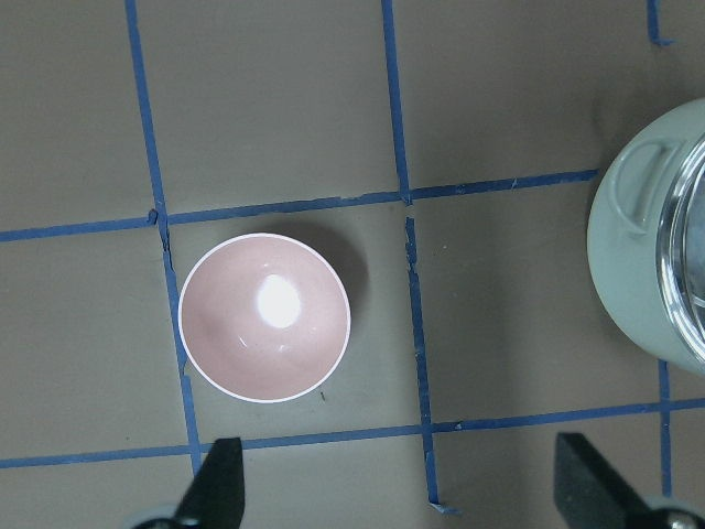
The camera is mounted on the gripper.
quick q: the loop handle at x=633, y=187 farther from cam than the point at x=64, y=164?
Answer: no
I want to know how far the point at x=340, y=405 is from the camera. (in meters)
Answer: 0.518 m
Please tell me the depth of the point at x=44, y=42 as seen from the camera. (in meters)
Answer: 0.482 m
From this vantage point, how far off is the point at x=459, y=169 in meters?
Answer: 0.488 m
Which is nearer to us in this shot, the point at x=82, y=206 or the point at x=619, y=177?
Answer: the point at x=619, y=177
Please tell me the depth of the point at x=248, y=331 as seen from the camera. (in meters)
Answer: 0.504 m
